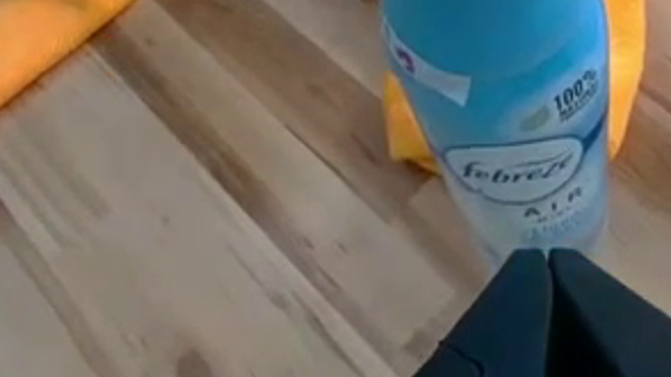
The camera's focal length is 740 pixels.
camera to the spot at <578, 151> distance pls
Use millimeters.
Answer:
204 mm
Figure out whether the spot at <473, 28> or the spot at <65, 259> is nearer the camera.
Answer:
the spot at <473, 28>
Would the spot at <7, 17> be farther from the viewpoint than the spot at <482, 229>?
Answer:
yep
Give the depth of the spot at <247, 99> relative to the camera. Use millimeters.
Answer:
413 mm
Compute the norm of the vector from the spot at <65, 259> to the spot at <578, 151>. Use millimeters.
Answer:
290 mm
